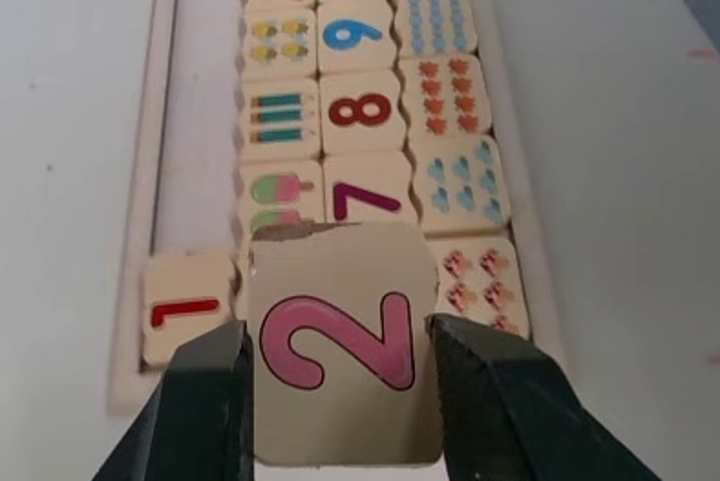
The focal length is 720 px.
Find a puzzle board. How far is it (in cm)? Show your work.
Pixel: (320, 57)
Opposite edges: (131, 182), (520, 140)
Size in pixels = sqrt((520 - 131)^2 + (182 - 140)^2) = 391 px
Actual size: about 13.0 cm
Distance = focal length * actual size / size in pixels = 720 * 13.0 / 391 = 23.9 cm
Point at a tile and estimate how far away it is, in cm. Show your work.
Pixel: (459, 183)
Opposite edges: (413, 189), (502, 180)
Size in pixels = sqrt((502 - 413)^2 + (189 - 180)^2) = 89 px
Actual size: about 2.8 cm
Distance = focal length * actual size / size in pixels = 720 * 2.8 / 89 = 22.7 cm
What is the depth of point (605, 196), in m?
0.22
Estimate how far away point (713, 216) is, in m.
0.21
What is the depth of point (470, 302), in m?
0.20
